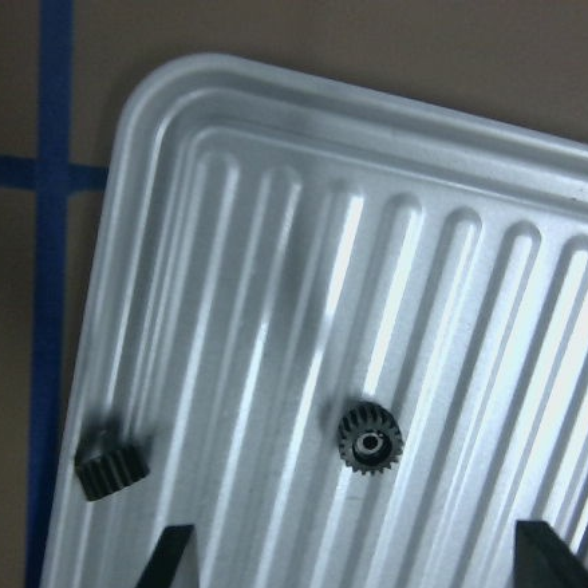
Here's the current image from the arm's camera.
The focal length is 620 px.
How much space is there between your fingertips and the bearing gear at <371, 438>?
55 millimetres

